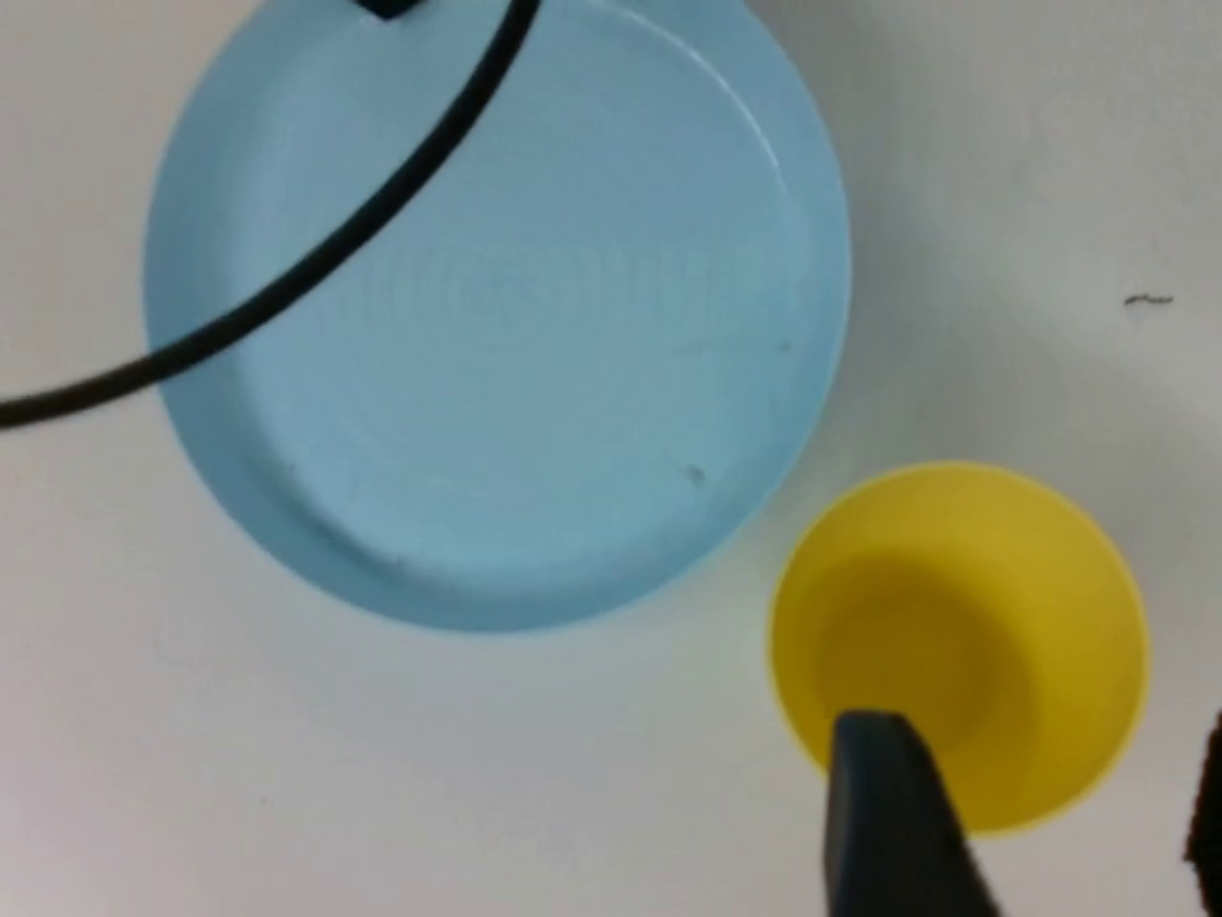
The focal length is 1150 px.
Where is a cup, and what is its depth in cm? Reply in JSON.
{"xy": [957, 600], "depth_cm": 31.8}
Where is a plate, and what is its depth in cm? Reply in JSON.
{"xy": [562, 377], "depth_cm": 34.8}
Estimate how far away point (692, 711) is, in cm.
32.3
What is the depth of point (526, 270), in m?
0.357
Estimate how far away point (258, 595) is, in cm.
34.7
